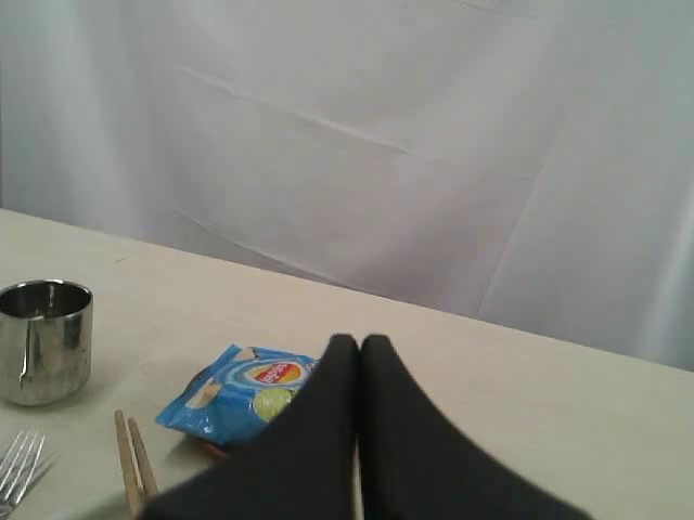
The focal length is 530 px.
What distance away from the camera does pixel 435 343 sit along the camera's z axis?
63.0 centimetres

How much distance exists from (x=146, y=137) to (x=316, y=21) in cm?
35.5

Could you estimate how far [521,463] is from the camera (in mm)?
456

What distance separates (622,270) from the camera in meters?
0.847

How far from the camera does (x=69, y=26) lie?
35.23 inches

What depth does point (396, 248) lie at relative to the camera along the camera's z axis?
91.5cm

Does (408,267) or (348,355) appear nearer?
(348,355)

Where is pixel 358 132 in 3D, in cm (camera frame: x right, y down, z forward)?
(2.1, -17.7, 90.0)

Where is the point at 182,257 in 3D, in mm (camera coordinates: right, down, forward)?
(-221, 27, 726)

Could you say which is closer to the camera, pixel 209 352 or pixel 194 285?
pixel 209 352

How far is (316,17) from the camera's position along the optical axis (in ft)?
2.866

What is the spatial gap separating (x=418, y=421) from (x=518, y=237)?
33.07 inches

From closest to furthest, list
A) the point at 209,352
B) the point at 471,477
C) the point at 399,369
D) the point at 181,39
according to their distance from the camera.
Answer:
the point at 471,477 → the point at 399,369 → the point at 209,352 → the point at 181,39

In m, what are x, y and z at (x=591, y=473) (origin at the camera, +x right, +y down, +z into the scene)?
(0.209, 0.201, 0.459)

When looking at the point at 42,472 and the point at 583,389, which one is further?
the point at 583,389

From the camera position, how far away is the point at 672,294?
0.837m

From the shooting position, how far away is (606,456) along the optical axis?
1.597 feet

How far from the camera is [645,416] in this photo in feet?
1.860

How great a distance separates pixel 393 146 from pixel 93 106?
0.524 meters

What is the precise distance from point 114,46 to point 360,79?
1.378ft

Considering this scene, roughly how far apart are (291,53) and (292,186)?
0.221m

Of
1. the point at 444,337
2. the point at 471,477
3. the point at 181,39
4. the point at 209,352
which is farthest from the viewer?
the point at 181,39

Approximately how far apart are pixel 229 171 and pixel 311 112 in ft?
0.588
